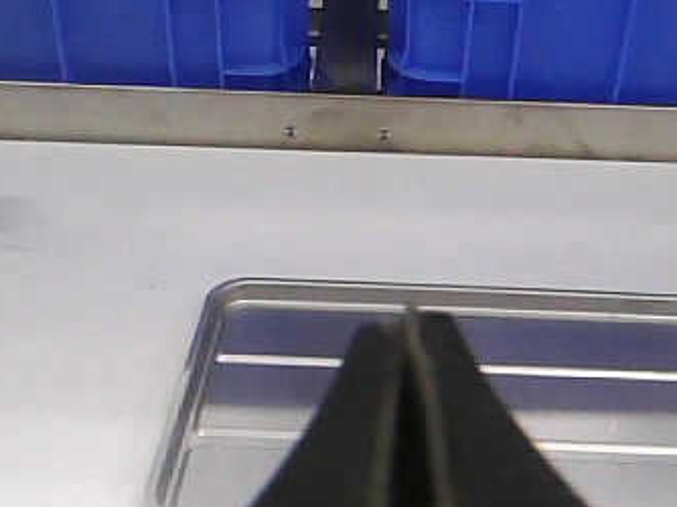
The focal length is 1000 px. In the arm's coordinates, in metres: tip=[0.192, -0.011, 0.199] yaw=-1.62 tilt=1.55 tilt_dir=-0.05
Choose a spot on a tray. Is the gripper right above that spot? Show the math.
Tray: at (643, 396)
Spot straight below the gripper: below the image
Error right in the image ≈ 0.108 m
Error up in the image ≈ 0.242 m
Image right, in the arm's axes = (cos(yaw), sin(yaw)) = (cos(-1.62), sin(-1.62)) = (-0.049, -0.999)
Image up, in the arm's axes = (-sin(yaw), cos(yaw)) = (0.999, -0.049)
Move = error right × image right + error up × image up = 0.108 × (-0.049, -0.999) + 0.242 × (0.999, -0.049) = (0.236, -0.120) m
Goal = tip + move = (0.192, -0.011) + (0.236, -0.120) = (0.428, -0.131) m
Length of the move = √(0.236² + (-0.120)²) = 0.265 m
Lined up (within 0.02 m)? 0.265 ≥ 0.02, so no
